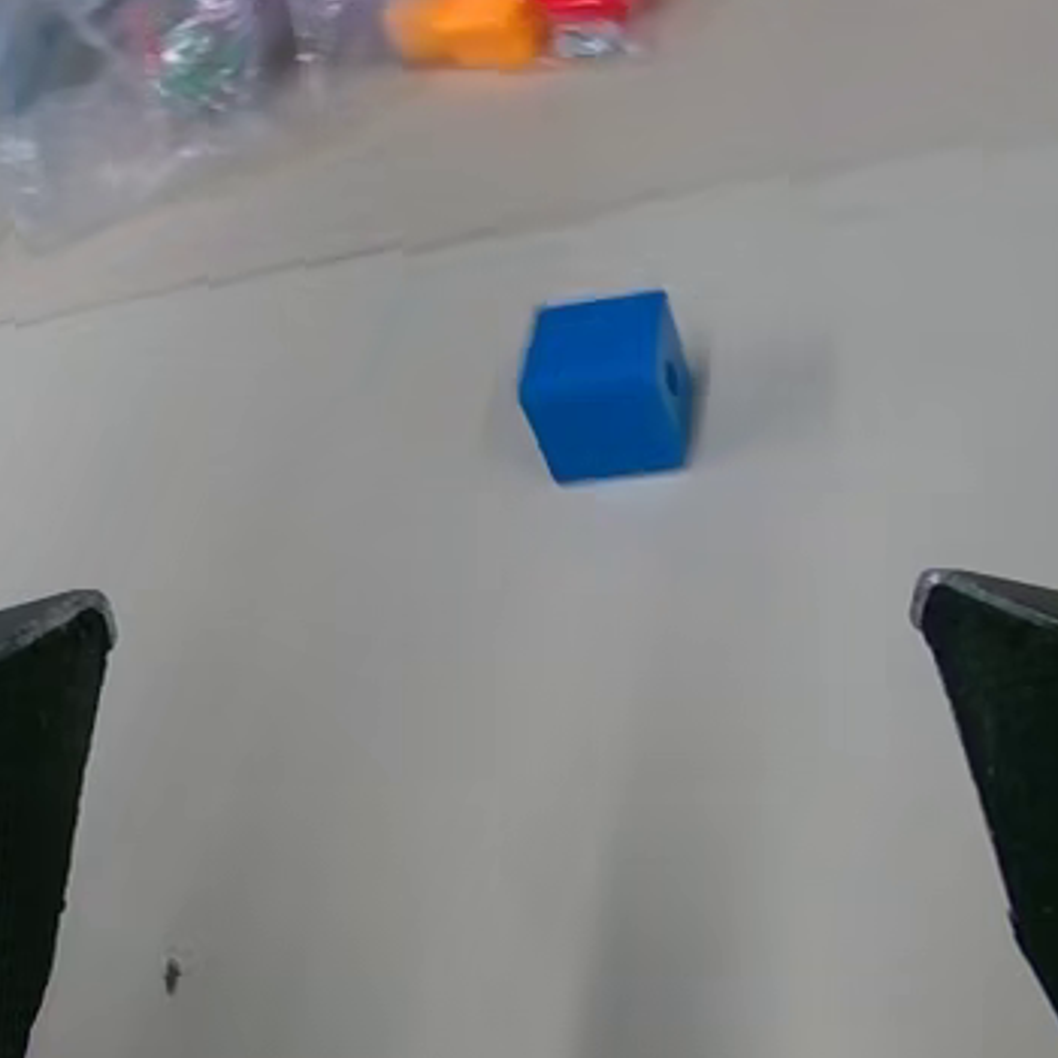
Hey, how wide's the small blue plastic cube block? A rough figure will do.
4 centimeters
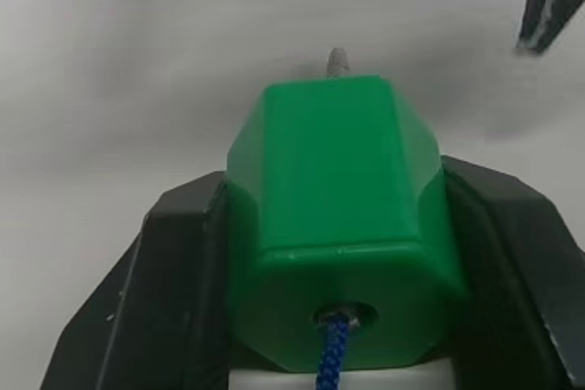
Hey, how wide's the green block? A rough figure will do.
3 centimeters
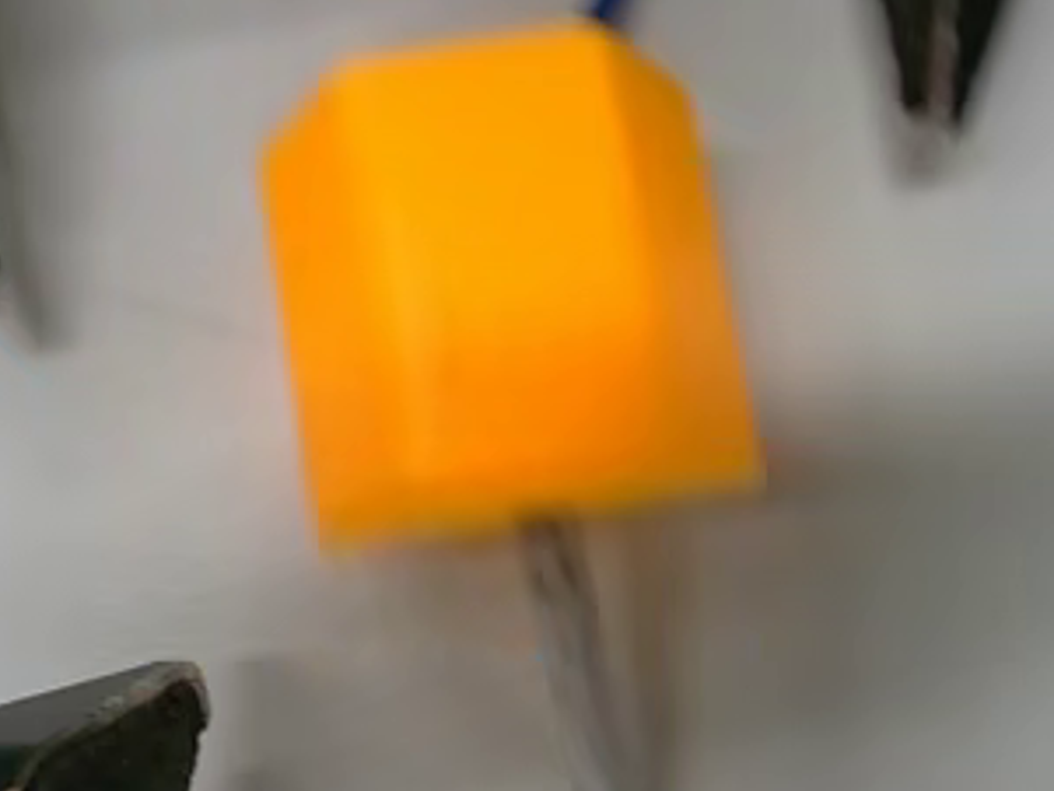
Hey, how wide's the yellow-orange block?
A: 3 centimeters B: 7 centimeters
A
